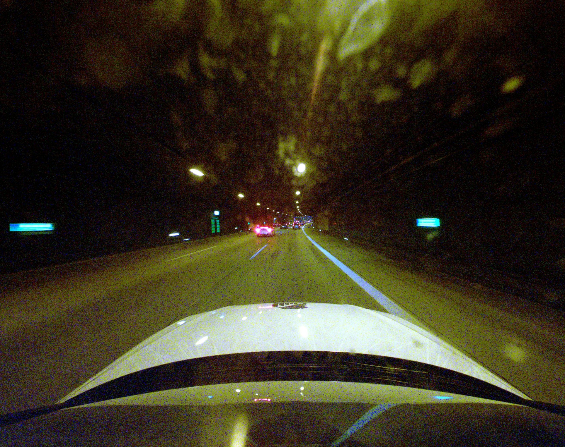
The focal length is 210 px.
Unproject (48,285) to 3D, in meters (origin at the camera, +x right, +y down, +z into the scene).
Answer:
(-6.08, 1.60, 5.40)

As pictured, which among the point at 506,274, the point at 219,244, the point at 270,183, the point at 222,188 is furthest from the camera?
the point at 222,188

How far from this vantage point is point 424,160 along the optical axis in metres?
8.55

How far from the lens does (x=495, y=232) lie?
18.8 ft

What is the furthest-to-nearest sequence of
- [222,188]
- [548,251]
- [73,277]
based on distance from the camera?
[222,188] > [73,277] > [548,251]

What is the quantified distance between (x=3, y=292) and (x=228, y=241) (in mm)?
13688

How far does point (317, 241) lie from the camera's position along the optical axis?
56.5 feet

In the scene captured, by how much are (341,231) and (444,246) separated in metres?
16.5

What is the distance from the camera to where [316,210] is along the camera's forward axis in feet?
166

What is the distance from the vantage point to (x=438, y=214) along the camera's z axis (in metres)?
7.82

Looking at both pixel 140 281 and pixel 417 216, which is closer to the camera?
pixel 140 281

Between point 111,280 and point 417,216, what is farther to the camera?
point 417,216

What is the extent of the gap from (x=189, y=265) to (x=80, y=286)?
293 centimetres

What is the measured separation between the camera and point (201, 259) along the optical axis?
9.22m

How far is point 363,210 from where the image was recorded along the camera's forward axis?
1600 centimetres

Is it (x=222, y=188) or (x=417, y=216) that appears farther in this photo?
(x=222, y=188)

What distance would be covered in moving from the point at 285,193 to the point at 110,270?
64.5 feet

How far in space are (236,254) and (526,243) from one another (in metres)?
9.90

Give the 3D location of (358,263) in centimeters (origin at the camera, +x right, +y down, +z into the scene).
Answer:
(268, 149, 782)

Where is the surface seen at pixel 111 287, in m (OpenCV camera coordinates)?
(-4.27, 1.57, 5.16)

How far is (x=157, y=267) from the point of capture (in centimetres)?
762

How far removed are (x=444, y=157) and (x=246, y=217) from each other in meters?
41.8

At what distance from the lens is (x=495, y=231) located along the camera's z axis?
18.7 ft
